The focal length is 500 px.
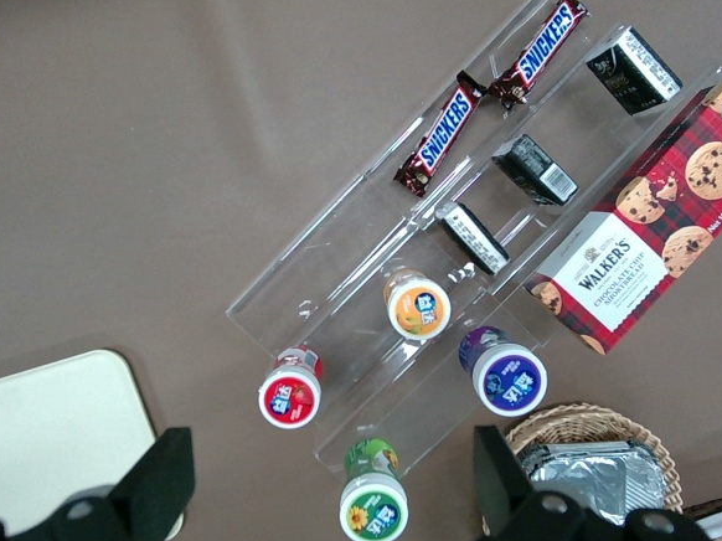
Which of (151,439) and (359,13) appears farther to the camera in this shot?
(151,439)

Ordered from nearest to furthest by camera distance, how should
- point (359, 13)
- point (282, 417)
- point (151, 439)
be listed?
point (282, 417)
point (359, 13)
point (151, 439)

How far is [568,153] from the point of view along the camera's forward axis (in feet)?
1.87

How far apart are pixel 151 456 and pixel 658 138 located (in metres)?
0.52

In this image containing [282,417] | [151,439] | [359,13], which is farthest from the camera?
[151,439]

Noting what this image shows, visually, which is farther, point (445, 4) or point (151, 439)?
point (151, 439)

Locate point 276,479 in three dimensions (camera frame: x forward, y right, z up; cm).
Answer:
(61.0, -10.4, -25.5)

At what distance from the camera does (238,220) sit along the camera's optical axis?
57.6cm

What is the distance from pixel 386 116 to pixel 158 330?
36.8 cm

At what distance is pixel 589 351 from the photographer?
59.5cm

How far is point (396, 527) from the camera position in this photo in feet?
1.32

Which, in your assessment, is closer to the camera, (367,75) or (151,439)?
(367,75)

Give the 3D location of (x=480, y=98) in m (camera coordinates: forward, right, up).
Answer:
(0.521, 0.128, 0.184)

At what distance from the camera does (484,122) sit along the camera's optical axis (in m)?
0.56

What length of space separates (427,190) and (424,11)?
0.657 feet

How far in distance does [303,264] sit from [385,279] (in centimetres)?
9.8

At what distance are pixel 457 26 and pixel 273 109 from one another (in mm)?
228

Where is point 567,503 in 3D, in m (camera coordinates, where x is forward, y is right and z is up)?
(0.101, 0.042, -0.047)

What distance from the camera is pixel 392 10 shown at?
1.801 feet

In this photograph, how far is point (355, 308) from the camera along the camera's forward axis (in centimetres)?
58.1

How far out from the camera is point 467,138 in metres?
0.56

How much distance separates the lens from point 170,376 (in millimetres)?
597

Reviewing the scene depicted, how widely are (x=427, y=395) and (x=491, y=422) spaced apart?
9.6cm
